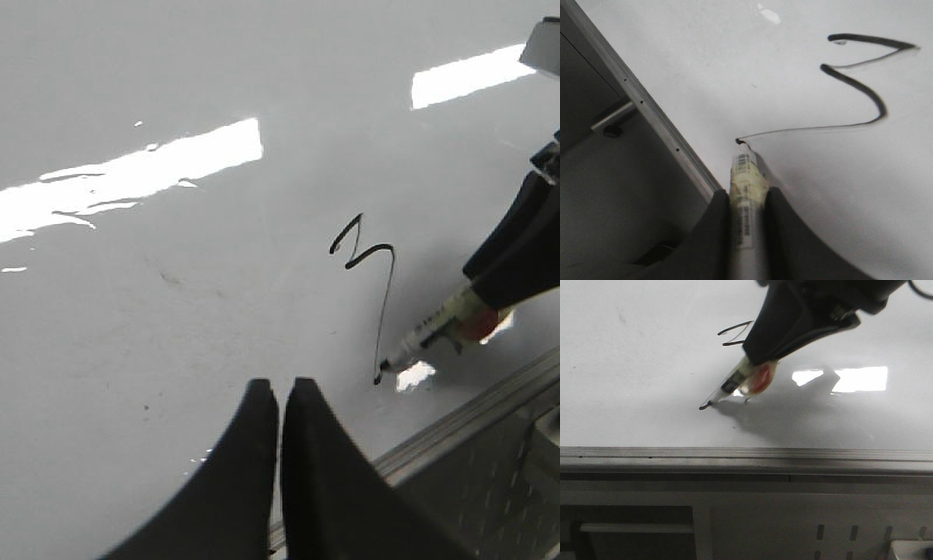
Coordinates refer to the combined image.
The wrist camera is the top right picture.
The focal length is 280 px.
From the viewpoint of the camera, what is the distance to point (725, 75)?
211 mm

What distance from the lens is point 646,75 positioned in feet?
0.861

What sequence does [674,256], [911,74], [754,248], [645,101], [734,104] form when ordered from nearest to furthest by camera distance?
[674,256] → [754,248] → [911,74] → [734,104] → [645,101]

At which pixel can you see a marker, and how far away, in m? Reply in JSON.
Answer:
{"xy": [745, 195], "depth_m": 0.115}

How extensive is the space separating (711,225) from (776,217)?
20 millimetres

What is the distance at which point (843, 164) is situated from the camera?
0.177m

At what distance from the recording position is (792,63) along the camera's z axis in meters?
0.181

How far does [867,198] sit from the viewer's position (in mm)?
173

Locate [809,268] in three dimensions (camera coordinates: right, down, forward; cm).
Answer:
(1.4, 3.0, 6.5)

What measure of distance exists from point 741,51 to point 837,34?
2.53 inches

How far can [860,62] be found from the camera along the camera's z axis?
0.170 m

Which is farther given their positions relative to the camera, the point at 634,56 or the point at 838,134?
the point at 634,56

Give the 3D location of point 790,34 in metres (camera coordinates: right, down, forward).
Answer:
(0.027, -0.064, 0.183)

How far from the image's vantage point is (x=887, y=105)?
6.42 inches

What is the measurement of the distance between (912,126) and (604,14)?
310mm

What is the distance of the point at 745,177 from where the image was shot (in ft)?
0.411

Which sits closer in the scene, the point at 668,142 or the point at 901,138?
the point at 901,138

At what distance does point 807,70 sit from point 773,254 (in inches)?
4.72
